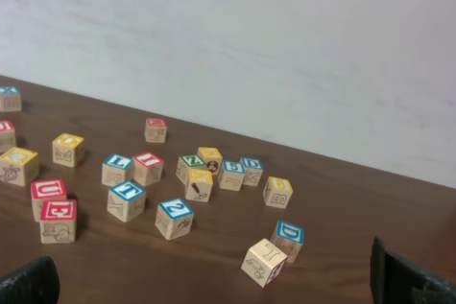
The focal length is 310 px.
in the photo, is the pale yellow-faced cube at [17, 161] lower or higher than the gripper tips Higher.
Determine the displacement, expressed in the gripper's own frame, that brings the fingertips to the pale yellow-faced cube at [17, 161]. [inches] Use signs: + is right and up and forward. (-8.5, -2.4, 9.5)
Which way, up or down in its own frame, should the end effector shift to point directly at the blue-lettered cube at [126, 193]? down
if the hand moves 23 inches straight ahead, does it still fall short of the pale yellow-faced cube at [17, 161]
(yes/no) No.
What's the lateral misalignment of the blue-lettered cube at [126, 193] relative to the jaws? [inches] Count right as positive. -3.7
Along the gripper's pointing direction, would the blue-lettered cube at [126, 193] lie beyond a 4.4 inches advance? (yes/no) Yes.
